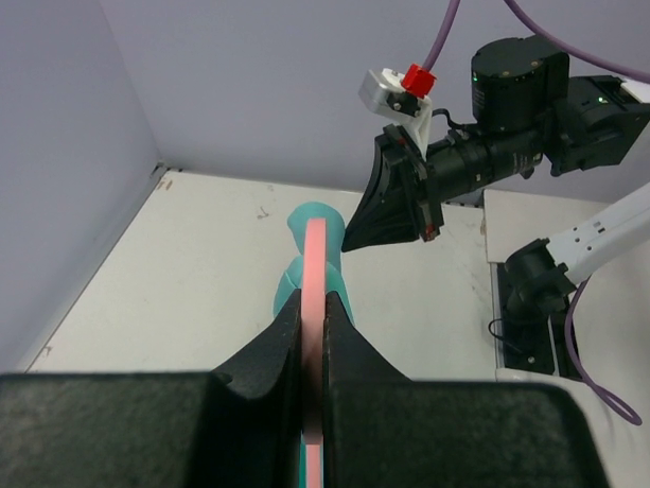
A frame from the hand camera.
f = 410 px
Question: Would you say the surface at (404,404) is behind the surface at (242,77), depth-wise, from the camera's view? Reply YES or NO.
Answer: NO

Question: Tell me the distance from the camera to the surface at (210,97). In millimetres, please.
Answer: 843 mm

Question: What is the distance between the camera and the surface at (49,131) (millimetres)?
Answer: 670 mm

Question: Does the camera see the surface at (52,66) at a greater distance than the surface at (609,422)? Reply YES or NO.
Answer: YES

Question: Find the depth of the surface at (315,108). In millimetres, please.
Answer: 812 mm

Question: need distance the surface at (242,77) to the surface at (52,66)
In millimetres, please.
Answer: 307 mm

